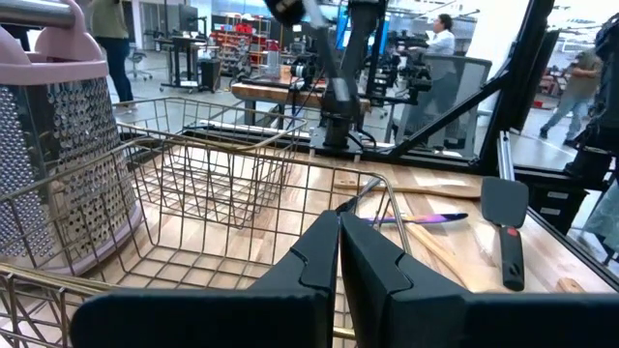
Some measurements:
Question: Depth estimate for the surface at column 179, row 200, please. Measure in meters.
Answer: 0.449

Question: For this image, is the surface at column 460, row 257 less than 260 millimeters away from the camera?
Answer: no

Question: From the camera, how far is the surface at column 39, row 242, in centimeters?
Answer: 28.4

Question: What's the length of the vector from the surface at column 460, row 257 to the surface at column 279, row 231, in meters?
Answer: 0.273

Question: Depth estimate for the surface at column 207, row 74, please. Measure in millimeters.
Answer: 3866

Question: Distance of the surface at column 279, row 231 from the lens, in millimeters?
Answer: 428

